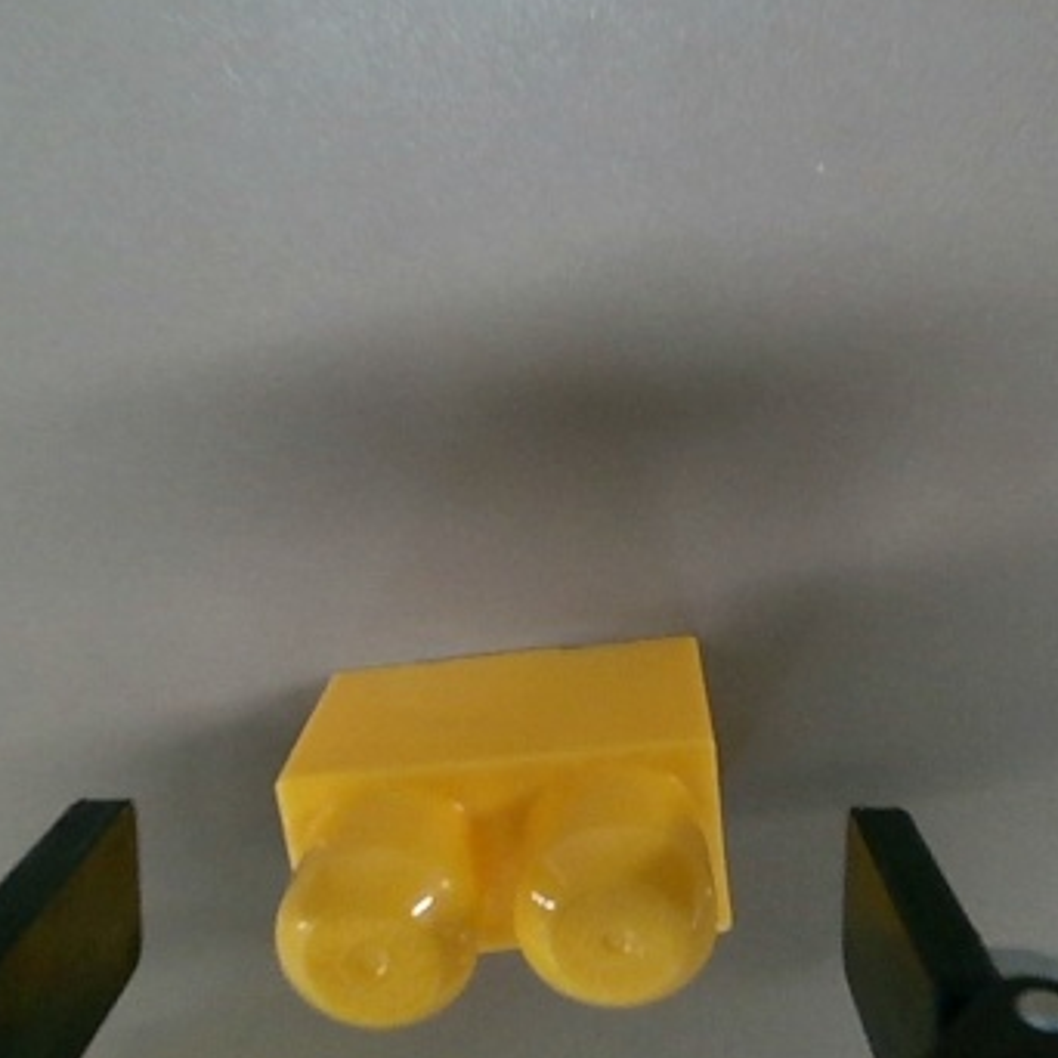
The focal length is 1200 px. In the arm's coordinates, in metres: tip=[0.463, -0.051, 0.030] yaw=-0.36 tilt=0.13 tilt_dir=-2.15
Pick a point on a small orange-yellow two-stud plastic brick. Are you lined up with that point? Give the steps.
Small orange-yellow two-stud plastic brick: pixel (496, 799)
Spot straight below the gripper: (500, 812)
Error right in the picture: about 0.000 m
Error up in the picture: about 0.001 m
Picture right, in the arm's axes = (cos(yaw), sin(yaw)) = (cos(-0.36), sin(-0.36)) = (0.936, -0.352)
Picture up, in the arm's axes = (-sin(yaw), cos(yaw)) = (0.352, 0.936)
Move = error right * picture right + error up * picture up = 0.000 * (0.936, -0.352) + 0.001 * (0.352, 0.936) = (0.000, 0.001) m
New position = tip + move = (0.463, -0.051) + (0.000, 0.001) = (0.463, -0.050) m
Length of the move = sqrt(0.000^2 + 0.001^2) = 0.001 m
Lined up (within 0.02 m)? 0.001 < 0.02, so yes
